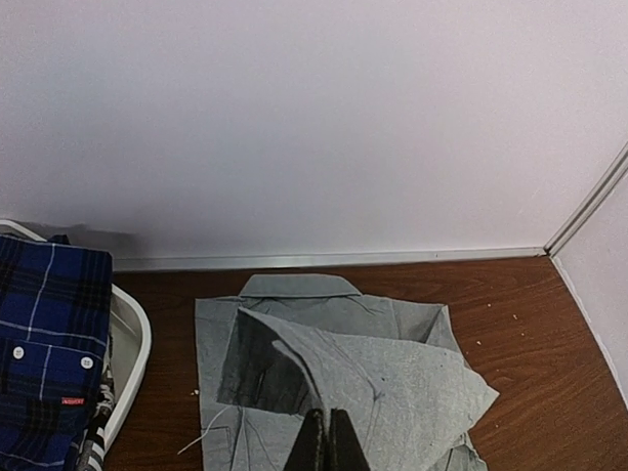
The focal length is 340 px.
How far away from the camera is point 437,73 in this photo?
35.1cm

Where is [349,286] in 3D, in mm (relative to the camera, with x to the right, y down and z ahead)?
(51, 73, 489)

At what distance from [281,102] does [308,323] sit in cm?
27.3

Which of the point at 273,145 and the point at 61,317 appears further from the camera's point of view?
the point at 273,145

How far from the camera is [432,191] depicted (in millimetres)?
497

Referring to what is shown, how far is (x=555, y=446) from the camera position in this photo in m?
0.366

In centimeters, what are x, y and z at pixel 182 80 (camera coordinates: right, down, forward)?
(-13.2, -15.7, 30.7)

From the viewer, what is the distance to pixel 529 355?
475mm

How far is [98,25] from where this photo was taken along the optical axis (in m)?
0.239

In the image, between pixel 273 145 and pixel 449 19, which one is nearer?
pixel 449 19

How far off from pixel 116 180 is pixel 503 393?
60.8 cm

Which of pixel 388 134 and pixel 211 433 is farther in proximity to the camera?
pixel 388 134

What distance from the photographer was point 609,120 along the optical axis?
432mm

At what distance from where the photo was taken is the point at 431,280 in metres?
0.546

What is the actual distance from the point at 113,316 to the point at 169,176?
0.188 meters

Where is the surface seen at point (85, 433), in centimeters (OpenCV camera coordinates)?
(-20.2, 17.1, 22.1)

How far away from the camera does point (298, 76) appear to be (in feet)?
1.087

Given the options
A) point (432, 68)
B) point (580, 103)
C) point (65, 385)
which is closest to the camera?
point (65, 385)

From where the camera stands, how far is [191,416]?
33.8 cm

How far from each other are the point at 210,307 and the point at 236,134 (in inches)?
8.31

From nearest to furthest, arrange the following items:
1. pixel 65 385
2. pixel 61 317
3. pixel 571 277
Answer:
pixel 65 385
pixel 61 317
pixel 571 277

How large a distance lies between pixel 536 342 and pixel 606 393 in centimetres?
20.8

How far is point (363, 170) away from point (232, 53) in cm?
22.4
